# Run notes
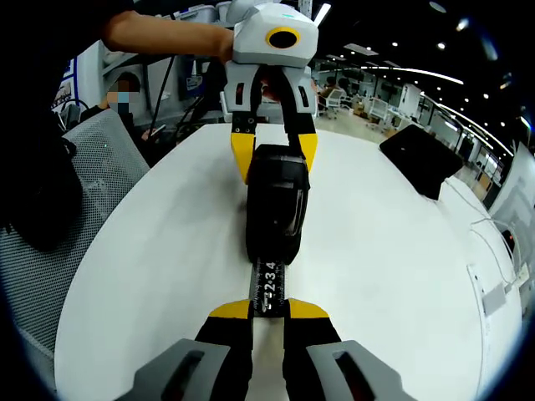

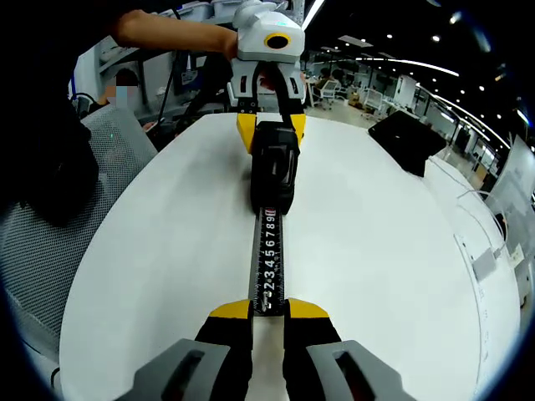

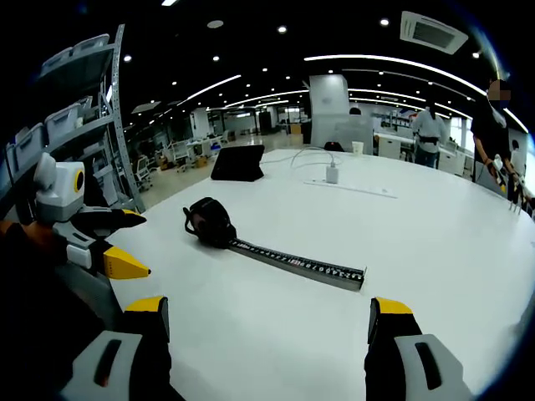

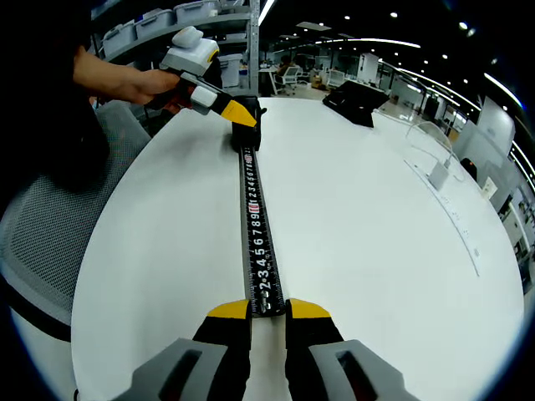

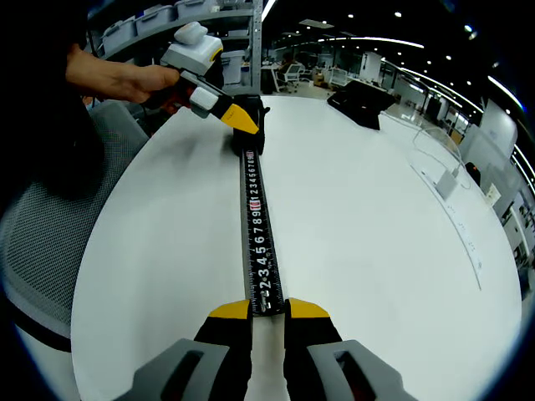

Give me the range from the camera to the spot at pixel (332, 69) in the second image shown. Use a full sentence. Relative to the camera, the spot at pixel (332, 69) in the second image shown sits at a depth of 3716 millimeters.
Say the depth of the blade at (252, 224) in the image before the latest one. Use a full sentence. The depth of the blade at (252, 224) in the image before the latest one is 162 millimeters.
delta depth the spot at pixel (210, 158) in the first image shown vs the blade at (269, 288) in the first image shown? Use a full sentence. From the camera, the spot at pixel (210, 158) in the first image shown is more distant than the blade at (269, 288) in the first image shown by 178 millimeters.
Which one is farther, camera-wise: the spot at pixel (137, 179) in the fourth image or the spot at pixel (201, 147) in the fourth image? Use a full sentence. Between the spot at pixel (137, 179) in the fourth image and the spot at pixel (201, 147) in the fourth image, the object deeper in the scene is the spot at pixel (201, 147) in the fourth image.
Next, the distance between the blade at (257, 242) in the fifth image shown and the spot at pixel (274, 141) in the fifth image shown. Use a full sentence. The distance from the blade at (257, 242) in the fifth image shown to the spot at pixel (274, 141) in the fifth image shown is 210 millimeters.
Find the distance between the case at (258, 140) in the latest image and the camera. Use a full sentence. The estimated depth of the case at (258, 140) in the latest image from the camera is 238 millimeters.
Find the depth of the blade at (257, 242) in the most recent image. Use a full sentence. The image puts the blade at (257, 242) in the most recent image at a depth of 146 millimeters.
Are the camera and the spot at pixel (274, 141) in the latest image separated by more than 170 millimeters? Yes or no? yes
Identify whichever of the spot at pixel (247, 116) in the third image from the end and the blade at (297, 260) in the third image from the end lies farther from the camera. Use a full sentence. Of the pair the spot at pixel (247, 116) in the third image from the end and the blade at (297, 260) in the third image from the end, the one farther out is the spot at pixel (247, 116) in the third image from the end.
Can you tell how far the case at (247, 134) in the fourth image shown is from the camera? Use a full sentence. Along the camera's viewing axis, the case at (247, 134) in the fourth image shown is 251 millimeters out.
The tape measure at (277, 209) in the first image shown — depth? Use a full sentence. The tape measure at (277, 209) in the first image shown has a depth from the camera of 128 millimeters.
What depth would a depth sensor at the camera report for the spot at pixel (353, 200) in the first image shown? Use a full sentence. The spot at pixel (353, 200) in the first image shown appears at a camera distance of 236 millimeters.
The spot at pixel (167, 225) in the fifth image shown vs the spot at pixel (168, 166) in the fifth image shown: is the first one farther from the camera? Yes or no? no
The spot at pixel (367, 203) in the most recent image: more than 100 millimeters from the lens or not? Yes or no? yes
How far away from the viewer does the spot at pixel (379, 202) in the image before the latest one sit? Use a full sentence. The camera is separated from the spot at pixel (379, 202) in the image before the latest one by 208 millimeters.
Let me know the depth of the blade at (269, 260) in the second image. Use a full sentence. The distance between the lens and the blade at (269, 260) in the second image is 142 millimeters.
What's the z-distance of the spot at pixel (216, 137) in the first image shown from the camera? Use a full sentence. The camera depth at the spot at pixel (216, 137) in the first image shown is 389 millimeters.
